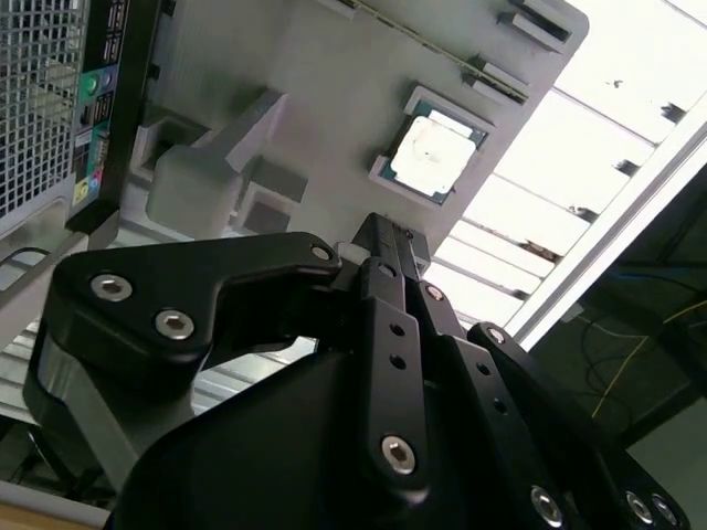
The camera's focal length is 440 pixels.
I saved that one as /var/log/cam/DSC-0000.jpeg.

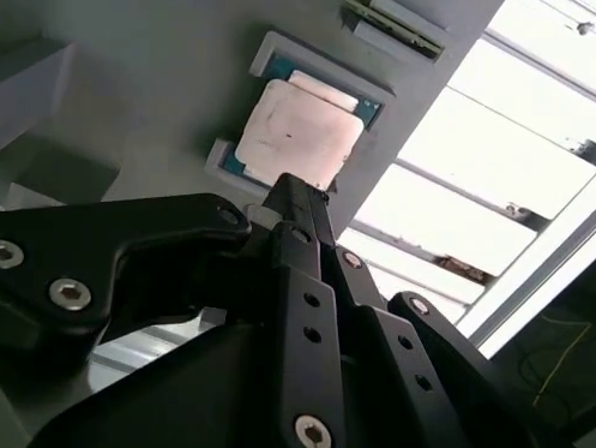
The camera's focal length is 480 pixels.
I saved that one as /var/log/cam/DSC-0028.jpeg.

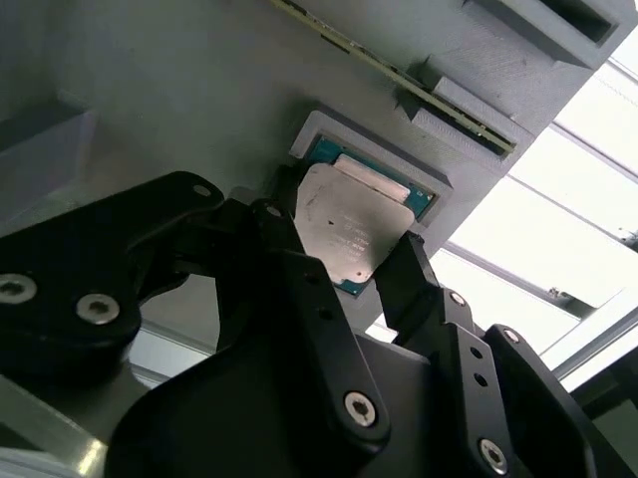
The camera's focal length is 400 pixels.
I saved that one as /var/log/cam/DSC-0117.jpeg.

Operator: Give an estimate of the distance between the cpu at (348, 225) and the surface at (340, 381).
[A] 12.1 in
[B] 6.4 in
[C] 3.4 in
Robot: C
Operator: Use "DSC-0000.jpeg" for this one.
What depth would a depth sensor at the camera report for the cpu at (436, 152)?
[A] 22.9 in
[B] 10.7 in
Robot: B
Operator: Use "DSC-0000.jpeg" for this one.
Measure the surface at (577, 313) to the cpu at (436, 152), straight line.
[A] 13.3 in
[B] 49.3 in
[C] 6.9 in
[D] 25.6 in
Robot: B
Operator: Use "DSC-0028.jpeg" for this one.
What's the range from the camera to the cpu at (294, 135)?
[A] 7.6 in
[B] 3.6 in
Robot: A
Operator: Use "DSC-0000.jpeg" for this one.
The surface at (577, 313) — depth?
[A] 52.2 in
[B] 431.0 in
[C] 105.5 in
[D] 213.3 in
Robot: A
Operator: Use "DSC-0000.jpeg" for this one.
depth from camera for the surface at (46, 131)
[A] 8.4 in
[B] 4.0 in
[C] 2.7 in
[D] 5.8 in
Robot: A
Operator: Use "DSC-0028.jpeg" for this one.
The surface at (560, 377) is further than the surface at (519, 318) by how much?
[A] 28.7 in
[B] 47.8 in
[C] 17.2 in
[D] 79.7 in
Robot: B
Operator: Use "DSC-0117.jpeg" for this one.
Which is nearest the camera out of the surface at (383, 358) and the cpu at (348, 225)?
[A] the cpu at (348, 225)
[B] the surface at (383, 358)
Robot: B
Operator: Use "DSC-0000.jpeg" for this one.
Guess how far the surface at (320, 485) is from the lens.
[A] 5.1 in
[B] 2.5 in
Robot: B
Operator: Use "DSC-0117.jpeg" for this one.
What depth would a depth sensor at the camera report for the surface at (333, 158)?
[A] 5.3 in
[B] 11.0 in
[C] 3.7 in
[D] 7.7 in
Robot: A
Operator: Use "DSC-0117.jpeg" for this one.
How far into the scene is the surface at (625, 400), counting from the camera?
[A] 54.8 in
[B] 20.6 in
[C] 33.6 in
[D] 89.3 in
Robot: A
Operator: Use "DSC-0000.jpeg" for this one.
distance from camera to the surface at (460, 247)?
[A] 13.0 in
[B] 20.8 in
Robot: A
